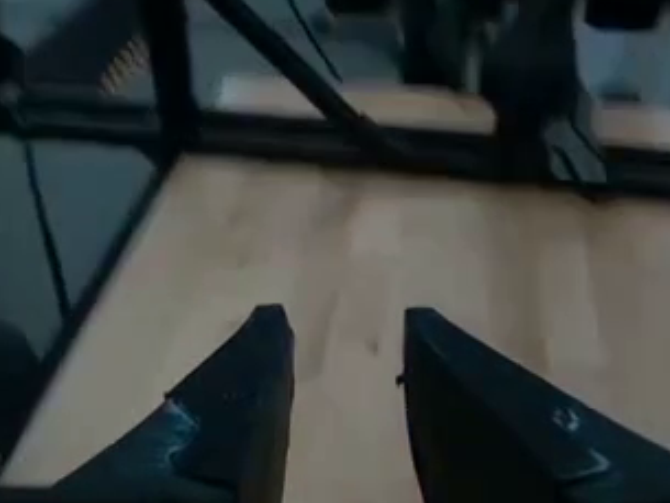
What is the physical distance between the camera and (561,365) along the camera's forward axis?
0.579 m

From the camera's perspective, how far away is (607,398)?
0.557m

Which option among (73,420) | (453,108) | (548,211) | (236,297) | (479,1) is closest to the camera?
(479,1)

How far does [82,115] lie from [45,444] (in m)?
0.436

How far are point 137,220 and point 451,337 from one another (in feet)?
2.122

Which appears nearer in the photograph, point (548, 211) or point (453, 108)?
point (548, 211)

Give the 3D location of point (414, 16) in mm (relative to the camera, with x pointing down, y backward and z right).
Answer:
(-135, -408, 45)

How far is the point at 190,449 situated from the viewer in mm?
63

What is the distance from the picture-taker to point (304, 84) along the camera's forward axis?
0.706 metres

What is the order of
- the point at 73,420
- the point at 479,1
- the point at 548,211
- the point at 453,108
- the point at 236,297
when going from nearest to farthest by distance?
1. the point at 479,1
2. the point at 73,420
3. the point at 236,297
4. the point at 548,211
5. the point at 453,108

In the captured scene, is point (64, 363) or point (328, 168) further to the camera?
point (328, 168)

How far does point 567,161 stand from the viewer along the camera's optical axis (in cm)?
74.4

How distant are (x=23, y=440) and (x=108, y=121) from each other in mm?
410

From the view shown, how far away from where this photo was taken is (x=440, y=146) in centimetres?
77.6

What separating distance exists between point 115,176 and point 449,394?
728mm

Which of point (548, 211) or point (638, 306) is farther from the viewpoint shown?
point (548, 211)

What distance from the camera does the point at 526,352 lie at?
23.12 inches

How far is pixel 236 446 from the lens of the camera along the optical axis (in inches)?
2.54

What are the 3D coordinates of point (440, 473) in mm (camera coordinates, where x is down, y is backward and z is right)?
(27, -90, 13)

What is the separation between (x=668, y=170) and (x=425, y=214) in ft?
0.843

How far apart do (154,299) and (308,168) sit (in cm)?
24.0

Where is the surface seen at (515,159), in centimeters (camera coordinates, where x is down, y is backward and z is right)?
(-9.7, -75.3, 18.5)

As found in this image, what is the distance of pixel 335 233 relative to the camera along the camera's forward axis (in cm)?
69.2
